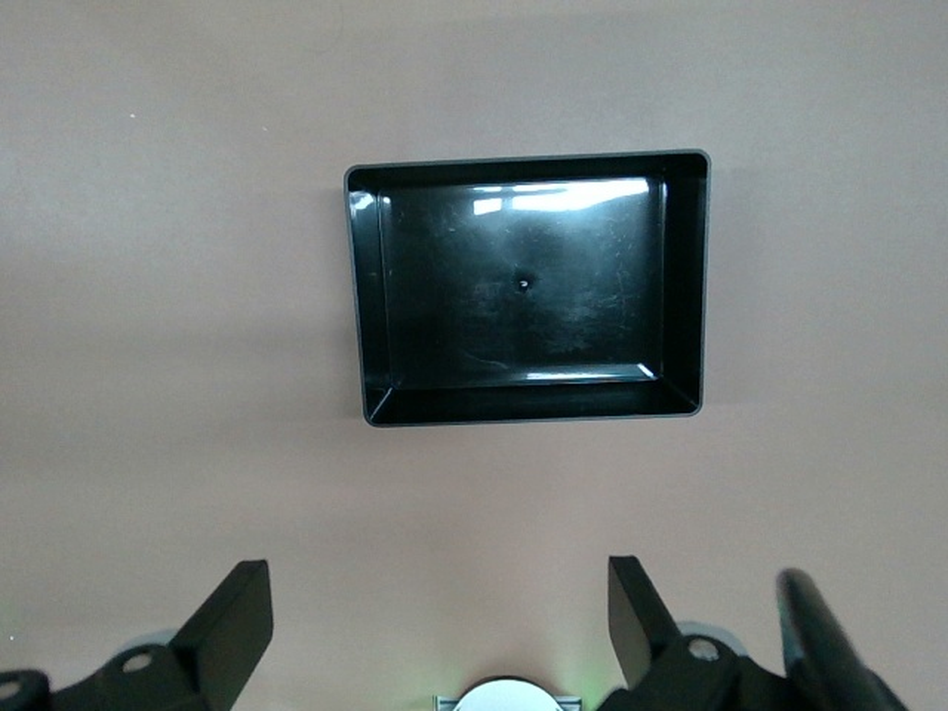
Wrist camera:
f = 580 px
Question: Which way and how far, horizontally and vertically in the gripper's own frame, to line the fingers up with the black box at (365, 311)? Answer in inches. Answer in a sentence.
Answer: In the gripper frame, pointing the fingers straight at the black box at (365, 311) calls for a shift of 3.8 in to the left and 2.3 in up.

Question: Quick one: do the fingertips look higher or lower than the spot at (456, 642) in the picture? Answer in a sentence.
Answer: The fingertips are higher in the picture.

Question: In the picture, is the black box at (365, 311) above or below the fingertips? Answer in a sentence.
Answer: The black box at (365, 311) appears above the fingertips in the picture.

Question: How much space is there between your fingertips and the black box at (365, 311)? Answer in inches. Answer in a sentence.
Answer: The black box at (365, 311) lies roughly 17.1 in from the fingertips.

